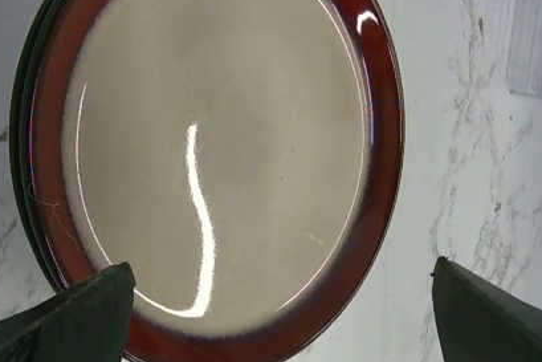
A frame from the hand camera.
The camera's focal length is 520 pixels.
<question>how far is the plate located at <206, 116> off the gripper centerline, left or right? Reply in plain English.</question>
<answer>0.03m left, approximately.</answer>
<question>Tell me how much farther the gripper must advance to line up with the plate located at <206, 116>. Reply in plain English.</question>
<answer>0.10m.</answer>
